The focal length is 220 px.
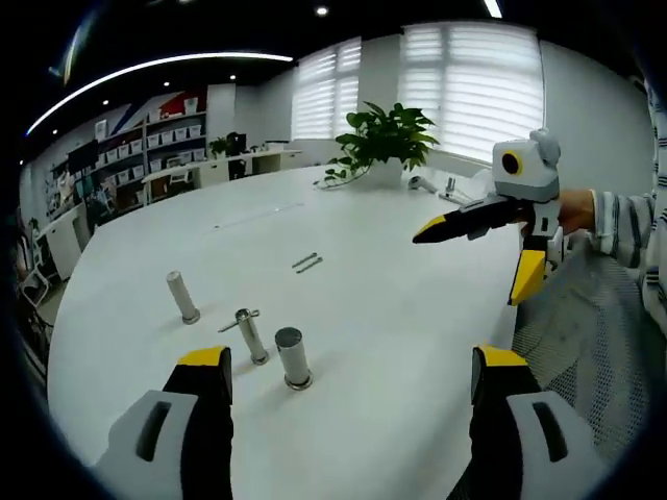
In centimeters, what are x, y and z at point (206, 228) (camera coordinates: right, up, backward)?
(-33.6, 6.2, -44.5)

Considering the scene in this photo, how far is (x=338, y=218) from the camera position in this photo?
1.730 feet

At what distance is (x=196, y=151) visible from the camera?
3591mm

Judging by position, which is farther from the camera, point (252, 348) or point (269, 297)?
point (269, 297)

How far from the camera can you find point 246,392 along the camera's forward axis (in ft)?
0.507

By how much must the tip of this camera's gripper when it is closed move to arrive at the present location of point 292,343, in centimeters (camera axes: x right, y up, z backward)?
(-4.2, -0.2, -2.4)

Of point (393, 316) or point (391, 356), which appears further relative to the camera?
point (393, 316)

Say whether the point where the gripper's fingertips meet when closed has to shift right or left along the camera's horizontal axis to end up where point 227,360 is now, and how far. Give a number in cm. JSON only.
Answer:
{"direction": "left", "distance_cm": 6.5}

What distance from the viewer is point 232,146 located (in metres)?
2.743

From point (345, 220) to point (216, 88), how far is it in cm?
555.2

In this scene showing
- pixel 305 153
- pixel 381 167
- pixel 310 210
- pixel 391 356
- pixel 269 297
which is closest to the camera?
pixel 391 356

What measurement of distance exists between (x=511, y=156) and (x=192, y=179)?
4.723 meters

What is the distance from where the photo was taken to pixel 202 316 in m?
0.225

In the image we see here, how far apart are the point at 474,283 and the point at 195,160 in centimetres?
531.0

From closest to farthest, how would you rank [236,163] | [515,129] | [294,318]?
[294,318] < [515,129] < [236,163]

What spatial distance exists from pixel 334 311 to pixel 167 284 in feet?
0.890

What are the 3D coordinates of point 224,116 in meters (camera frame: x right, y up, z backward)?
(-2.856, 3.192, -3.760)

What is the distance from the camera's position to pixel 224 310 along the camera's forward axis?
0.239m

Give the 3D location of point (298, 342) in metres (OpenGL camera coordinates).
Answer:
(-0.034, -0.060, -0.141)

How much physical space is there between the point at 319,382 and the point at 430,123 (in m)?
0.876

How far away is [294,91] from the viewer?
133.61 inches

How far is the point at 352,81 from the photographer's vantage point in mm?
2531

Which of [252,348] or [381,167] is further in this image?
[381,167]

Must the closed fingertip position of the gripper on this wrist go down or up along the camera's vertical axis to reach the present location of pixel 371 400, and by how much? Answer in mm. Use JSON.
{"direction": "down", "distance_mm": 68}

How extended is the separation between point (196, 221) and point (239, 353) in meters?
0.461

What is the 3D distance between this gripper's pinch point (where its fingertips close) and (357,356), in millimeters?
98

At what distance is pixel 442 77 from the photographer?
173.2 cm
